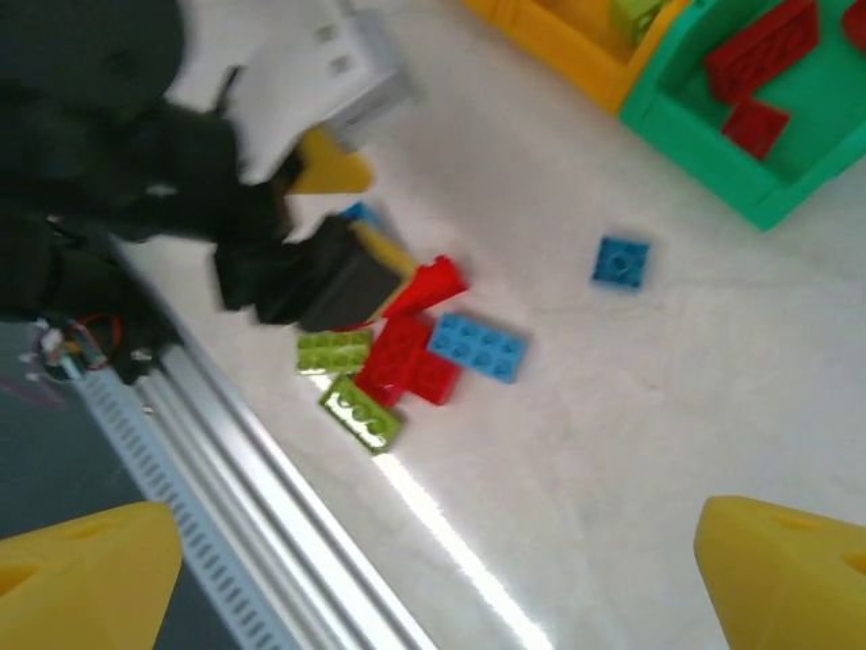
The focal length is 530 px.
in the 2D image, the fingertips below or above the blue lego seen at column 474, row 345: below
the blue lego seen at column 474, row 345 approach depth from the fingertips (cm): 26.3
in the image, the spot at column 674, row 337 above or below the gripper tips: above
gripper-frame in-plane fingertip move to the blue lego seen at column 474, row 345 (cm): 3.1 to the right, 10.5 down
